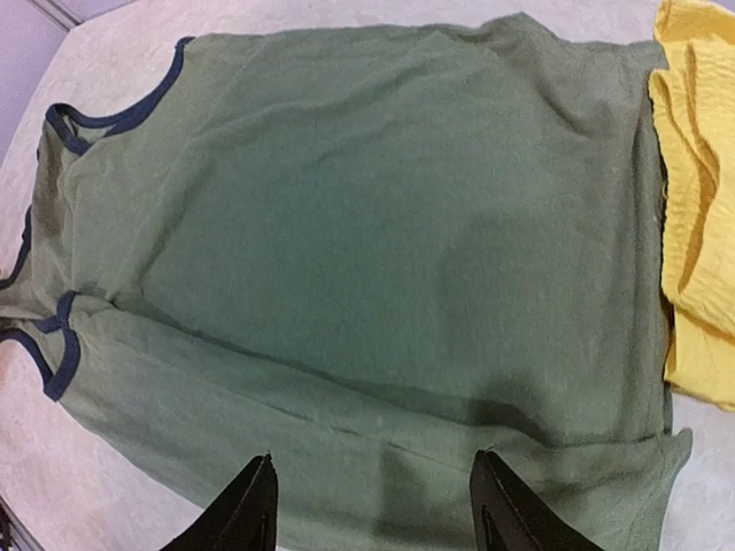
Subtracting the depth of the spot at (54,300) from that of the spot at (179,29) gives 0.054 m.
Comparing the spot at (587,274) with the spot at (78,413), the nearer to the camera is the spot at (587,274).
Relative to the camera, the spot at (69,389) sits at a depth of 0.261 m.
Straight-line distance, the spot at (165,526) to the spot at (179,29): 0.480 m.
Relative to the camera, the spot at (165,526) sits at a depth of 0.228 m.
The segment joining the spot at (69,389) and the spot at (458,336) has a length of 0.321 m.
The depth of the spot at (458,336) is 0.209 m.
